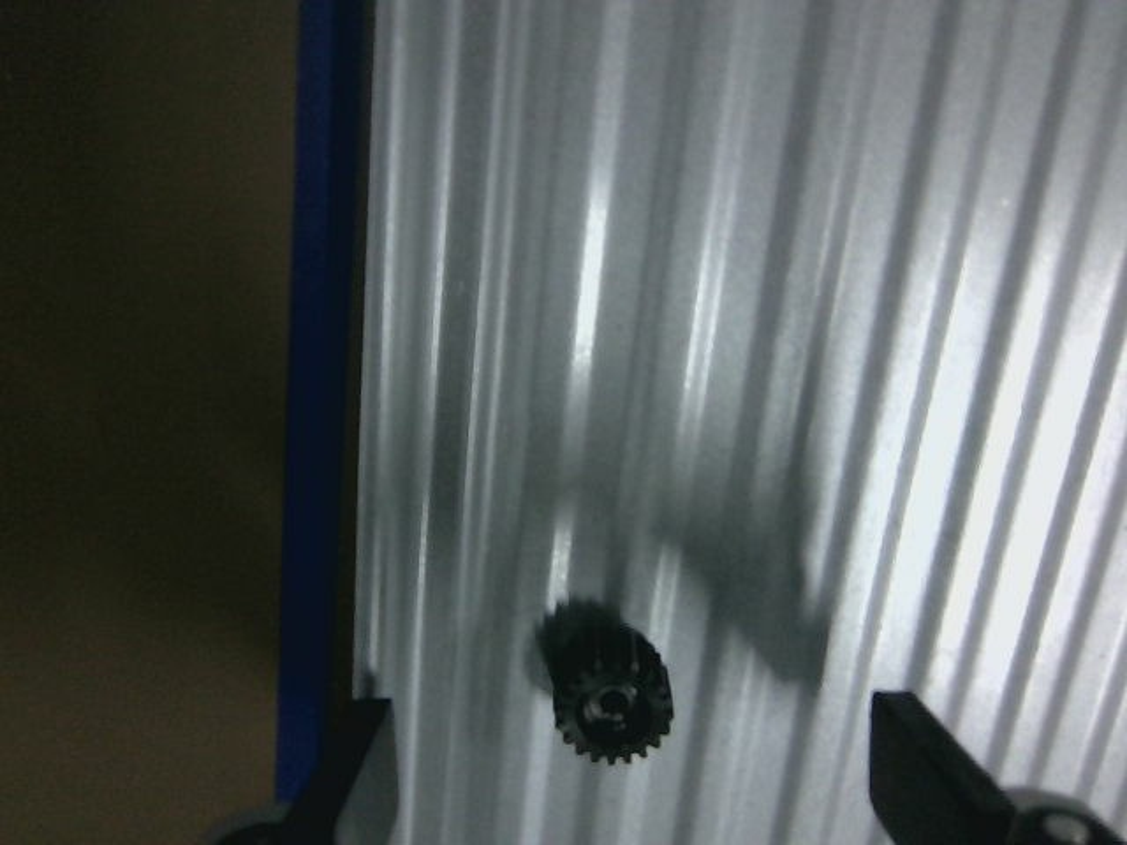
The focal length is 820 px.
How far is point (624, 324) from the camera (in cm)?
14.5
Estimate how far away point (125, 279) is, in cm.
14.2
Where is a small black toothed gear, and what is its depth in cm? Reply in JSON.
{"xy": [611, 696], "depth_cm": 15.6}
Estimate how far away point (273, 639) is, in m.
0.162
